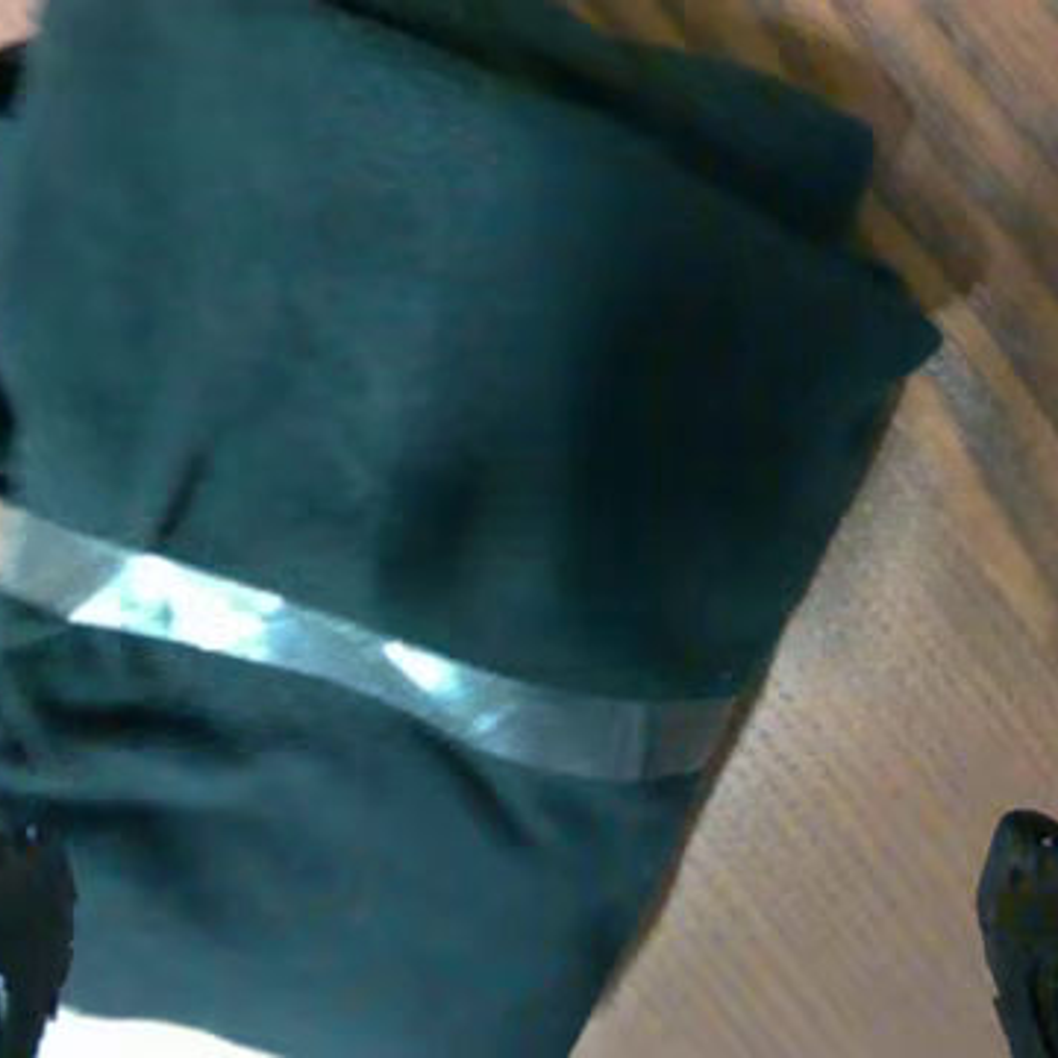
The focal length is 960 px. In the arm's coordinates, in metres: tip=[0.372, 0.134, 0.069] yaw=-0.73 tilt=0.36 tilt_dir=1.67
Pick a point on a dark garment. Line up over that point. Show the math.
Dark garment: pixel (421, 336)
Spot straight below the gripper: (575, 713)
Error right in the image ≈ -0.020 m
Error up in the image ≈ 0.052 m
Image right, in the arm's axes = (cos(yaw), sin(yaw)) = (cos(-0.73), sin(-0.73)) = (0.745, -0.667)
Image up, in the arm's axes = (-sin(yaw), cos(yaw)) = (0.667, 0.745)
Move = error right * image right + error up * image up = -0.020 * (0.745, -0.667) + 0.052 * (0.667, 0.745) = (0.020, 0.052) m
Goal = tip + move = (0.372, 0.134) + (0.020, 0.052) = (0.392, 0.186) m
Length of the move = sqrt(0.020^2 + 0.052^2) = 0.056 m
Lined up to begin with (within 0.02 m)? 0.056 >= 0.02, so no
